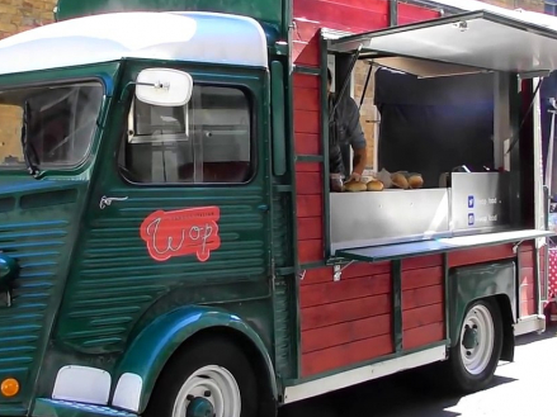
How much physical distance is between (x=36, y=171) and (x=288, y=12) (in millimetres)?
1613

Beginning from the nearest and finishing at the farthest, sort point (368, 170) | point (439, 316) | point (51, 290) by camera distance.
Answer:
point (51, 290) → point (439, 316) → point (368, 170)

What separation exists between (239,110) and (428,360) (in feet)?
7.77

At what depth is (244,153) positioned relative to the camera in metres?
4.59

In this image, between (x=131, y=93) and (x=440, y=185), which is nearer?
(x=131, y=93)

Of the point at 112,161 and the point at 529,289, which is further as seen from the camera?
the point at 529,289

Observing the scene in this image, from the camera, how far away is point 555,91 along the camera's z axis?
8.95 m

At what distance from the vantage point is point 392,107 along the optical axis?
8.28 m

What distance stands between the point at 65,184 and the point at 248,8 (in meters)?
1.52

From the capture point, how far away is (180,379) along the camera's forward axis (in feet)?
13.8

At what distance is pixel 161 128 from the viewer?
4275 millimetres

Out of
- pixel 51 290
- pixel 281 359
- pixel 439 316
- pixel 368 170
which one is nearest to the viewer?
pixel 51 290

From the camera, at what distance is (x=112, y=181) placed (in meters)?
4.05

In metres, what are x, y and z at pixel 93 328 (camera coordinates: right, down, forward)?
(-0.85, 0.55, 3.98)

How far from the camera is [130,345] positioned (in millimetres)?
4069

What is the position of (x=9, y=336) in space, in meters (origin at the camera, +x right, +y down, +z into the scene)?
(-1.19, 0.57, 3.83)

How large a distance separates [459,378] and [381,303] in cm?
129

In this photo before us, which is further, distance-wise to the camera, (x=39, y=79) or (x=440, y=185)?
(x=440, y=185)

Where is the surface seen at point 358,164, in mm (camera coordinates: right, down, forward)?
(567, -316, 6278)

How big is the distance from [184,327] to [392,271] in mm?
1842

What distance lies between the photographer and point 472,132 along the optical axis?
753cm

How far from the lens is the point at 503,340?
6.83m

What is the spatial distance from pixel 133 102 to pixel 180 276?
34.6 inches
